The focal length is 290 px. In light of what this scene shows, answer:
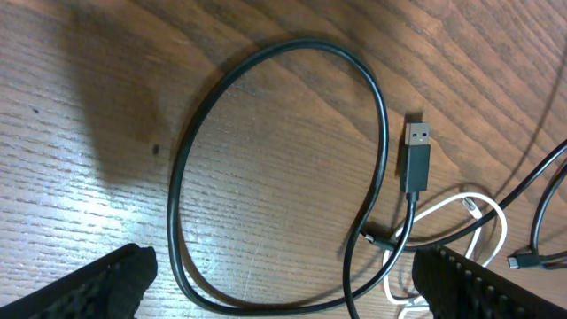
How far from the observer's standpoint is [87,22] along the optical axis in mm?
100

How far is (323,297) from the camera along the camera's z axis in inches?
7.49

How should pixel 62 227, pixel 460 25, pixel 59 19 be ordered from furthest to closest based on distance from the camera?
1. pixel 460 25
2. pixel 62 227
3. pixel 59 19

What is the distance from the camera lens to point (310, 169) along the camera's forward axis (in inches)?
6.01

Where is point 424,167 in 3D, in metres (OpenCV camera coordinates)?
(0.081, 0.004, 0.168)

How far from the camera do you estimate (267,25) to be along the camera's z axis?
0.121 meters

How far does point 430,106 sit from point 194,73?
0.423ft

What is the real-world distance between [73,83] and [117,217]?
5.8 cm

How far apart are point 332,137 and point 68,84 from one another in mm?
115

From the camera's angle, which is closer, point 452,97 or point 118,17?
point 118,17

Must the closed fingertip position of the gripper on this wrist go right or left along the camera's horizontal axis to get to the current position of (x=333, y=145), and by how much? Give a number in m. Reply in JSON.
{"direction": "right", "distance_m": 0.026}

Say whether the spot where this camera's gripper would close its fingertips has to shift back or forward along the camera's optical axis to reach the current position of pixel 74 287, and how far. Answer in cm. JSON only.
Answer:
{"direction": "back", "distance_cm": 3.1}

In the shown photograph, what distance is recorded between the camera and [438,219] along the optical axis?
7.92 inches

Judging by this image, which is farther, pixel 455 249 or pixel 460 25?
pixel 455 249

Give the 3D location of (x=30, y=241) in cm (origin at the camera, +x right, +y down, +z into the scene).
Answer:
(-10.7, 3.4, 11.9)

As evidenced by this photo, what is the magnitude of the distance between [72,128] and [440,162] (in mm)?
196

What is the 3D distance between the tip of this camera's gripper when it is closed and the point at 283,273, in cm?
8.3

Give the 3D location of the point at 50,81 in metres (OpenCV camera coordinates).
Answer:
(-0.085, -0.029, 0.103)

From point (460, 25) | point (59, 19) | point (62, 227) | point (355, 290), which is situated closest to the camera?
point (59, 19)

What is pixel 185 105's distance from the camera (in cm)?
12.1

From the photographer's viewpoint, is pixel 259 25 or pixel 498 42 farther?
pixel 498 42

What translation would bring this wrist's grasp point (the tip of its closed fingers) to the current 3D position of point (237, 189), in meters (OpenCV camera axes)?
(-0.023, -0.019, 0.047)

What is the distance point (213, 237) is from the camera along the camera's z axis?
14.7cm

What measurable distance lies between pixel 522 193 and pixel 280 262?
20.2 centimetres

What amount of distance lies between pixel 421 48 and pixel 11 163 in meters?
0.189

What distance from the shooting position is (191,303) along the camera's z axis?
157mm

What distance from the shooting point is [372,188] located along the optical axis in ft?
0.556
